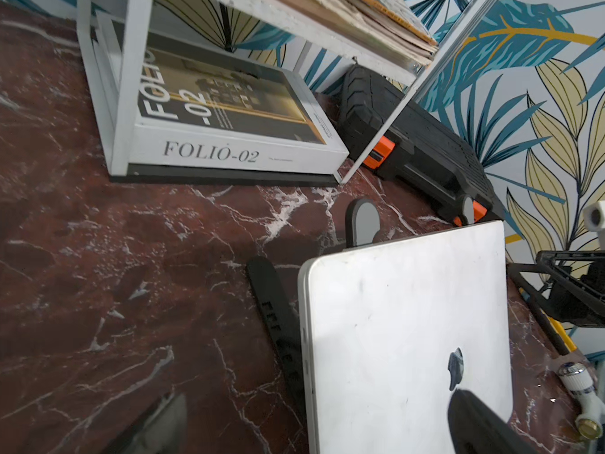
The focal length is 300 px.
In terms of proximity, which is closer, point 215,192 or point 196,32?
point 215,192

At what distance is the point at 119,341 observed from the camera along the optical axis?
20.7 centimetres

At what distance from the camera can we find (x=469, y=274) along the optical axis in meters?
0.26

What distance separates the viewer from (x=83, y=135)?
0.948ft

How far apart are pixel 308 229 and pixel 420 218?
272 mm

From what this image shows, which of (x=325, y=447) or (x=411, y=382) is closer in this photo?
(x=325, y=447)

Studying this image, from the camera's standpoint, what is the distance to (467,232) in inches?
10.40

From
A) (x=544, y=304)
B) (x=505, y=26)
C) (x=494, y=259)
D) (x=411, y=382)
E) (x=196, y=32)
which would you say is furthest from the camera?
(x=505, y=26)

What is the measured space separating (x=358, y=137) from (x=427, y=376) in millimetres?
378

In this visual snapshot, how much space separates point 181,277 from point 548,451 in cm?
47.2

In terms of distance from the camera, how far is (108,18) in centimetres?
33.0

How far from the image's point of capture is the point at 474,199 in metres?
0.55

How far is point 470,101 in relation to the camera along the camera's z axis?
29.72 inches

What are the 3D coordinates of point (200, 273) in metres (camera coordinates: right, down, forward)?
(-0.088, 0.038, 0.265)

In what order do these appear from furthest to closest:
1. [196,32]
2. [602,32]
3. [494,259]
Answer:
[602,32] → [196,32] → [494,259]

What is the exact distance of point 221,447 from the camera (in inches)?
7.82

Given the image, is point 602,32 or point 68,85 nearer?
point 68,85

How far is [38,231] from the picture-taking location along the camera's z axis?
22.3cm

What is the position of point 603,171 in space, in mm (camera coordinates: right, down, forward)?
(604, -104, 576)

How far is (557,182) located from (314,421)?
0.76 metres

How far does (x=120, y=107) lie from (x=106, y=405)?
0.605 ft

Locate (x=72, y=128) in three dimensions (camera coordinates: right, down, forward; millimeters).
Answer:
(-211, -85, 288)

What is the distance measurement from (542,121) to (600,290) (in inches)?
19.56
